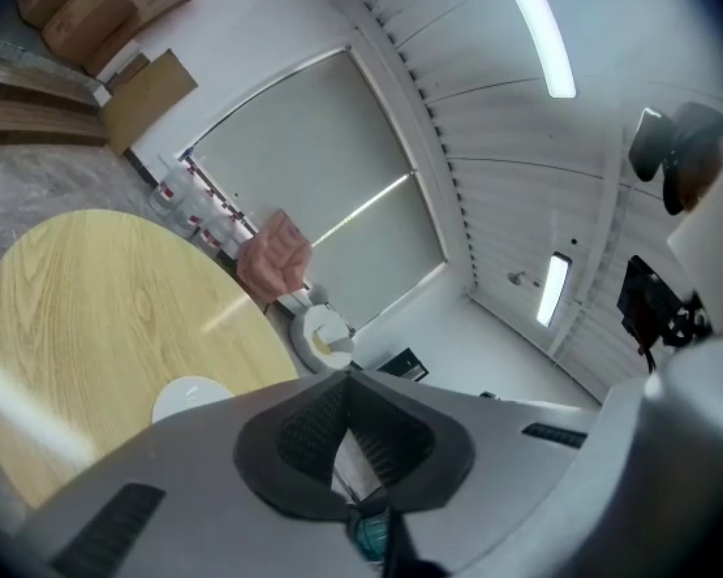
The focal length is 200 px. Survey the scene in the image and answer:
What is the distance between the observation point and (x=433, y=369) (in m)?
2.987

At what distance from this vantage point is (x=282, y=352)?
1.647ft

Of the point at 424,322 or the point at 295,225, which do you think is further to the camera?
the point at 424,322

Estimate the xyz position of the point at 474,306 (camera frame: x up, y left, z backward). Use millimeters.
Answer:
(-337, -2062, -3352)

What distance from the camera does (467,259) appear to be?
3129mm

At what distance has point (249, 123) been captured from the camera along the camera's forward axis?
1357mm

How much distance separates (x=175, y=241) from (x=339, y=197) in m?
2.012

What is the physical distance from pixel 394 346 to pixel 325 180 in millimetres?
2822

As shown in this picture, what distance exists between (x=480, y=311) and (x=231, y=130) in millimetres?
4327

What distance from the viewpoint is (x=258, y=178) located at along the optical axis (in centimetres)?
165.1

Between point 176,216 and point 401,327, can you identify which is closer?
point 176,216

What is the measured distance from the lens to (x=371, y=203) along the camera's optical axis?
2.287 metres

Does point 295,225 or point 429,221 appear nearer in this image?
point 295,225

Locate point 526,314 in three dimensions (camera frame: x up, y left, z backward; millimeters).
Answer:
(-434, -2628, -2653)

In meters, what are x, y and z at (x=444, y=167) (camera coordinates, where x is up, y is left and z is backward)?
(1.523, -1.078, -2.144)

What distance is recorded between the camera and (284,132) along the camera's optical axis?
153.7 cm

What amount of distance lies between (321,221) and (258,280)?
1.033 meters

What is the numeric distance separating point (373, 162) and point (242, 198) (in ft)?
4.972

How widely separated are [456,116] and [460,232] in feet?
5.370

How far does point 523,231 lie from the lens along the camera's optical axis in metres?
1.848

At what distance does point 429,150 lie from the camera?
1965 mm

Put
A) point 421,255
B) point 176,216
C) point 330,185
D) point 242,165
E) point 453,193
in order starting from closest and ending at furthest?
point 176,216
point 242,165
point 330,185
point 453,193
point 421,255

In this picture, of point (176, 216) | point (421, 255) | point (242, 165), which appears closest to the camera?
point (176, 216)
